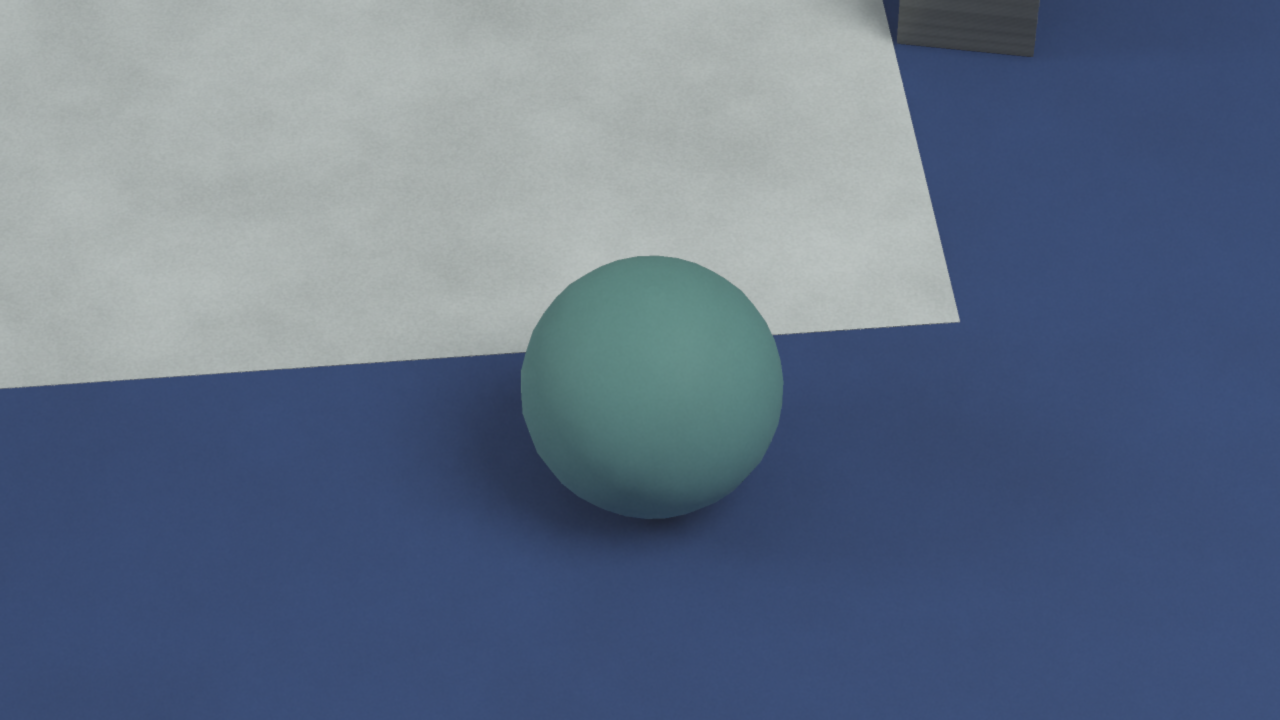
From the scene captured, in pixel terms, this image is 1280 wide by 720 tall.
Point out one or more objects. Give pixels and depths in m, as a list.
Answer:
- ball (651, 387): 0.936 m

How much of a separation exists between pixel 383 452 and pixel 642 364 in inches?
3.16

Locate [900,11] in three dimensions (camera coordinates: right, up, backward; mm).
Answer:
(63, 85, -1085)

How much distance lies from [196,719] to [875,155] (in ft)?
0.768

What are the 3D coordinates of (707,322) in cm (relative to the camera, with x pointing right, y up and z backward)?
(1.4, 0.8, -94.3)

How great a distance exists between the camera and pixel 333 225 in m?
1.043

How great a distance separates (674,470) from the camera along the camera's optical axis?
0.943 meters

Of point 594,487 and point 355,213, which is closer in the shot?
point 594,487

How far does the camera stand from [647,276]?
949 mm

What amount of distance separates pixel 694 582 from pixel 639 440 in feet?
0.134

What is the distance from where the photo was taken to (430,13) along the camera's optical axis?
3.606 feet

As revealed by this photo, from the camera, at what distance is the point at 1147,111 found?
3.532 feet

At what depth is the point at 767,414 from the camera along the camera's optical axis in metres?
0.952

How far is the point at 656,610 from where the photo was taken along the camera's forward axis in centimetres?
95.6

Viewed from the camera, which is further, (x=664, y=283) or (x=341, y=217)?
(x=341, y=217)

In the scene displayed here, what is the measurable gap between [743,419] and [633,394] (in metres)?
0.025

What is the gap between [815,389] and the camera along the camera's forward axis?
1.006 metres

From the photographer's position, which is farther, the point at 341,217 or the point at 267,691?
the point at 341,217
